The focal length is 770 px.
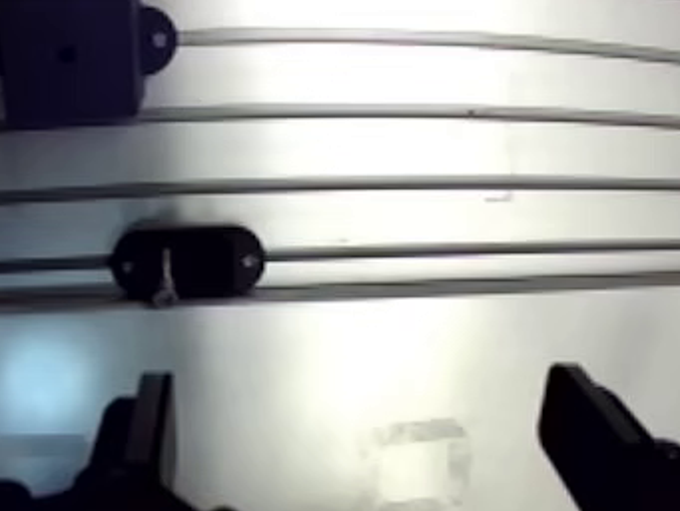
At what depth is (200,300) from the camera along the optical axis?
52.1 cm

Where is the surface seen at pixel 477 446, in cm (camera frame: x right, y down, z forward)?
(11.5, 15.3, 60.7)

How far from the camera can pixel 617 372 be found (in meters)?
0.61

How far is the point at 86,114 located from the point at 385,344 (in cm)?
27.3

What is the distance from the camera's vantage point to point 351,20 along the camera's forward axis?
0.48 metres

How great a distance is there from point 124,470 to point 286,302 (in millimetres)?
413

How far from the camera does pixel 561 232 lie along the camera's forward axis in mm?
561

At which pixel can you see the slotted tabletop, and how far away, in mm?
(485, 134), 523 mm

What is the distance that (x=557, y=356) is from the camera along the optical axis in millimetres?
589

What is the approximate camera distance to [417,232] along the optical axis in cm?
54.1

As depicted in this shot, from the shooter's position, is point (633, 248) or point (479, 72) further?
point (633, 248)

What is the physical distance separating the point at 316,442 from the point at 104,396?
16.6 cm

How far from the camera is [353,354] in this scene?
556mm

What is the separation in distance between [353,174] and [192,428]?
0.749 feet

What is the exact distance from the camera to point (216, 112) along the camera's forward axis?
488 mm

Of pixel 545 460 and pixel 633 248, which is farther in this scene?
pixel 545 460

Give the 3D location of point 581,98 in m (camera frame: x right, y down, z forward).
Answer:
(0.176, -0.113, 0.525)

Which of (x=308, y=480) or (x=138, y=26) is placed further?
(x=308, y=480)

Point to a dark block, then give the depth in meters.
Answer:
(34,84), 0.388 meters

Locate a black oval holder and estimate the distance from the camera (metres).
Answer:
(202, 260), 0.506 metres
